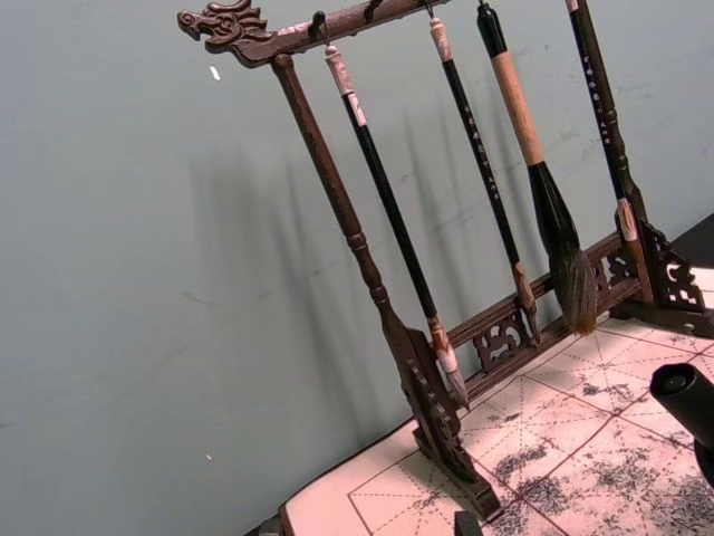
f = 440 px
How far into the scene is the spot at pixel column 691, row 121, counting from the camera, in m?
Looks like 0.495 meters.

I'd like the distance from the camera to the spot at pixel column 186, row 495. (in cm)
Approximately 37.0 centimeters.

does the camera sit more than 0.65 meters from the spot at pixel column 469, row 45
No

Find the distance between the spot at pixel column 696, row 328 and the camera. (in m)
Approximately 0.324 meters.

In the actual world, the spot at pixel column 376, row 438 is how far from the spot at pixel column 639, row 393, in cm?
Close to 22.7 centimeters.

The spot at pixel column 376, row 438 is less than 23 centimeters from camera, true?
No

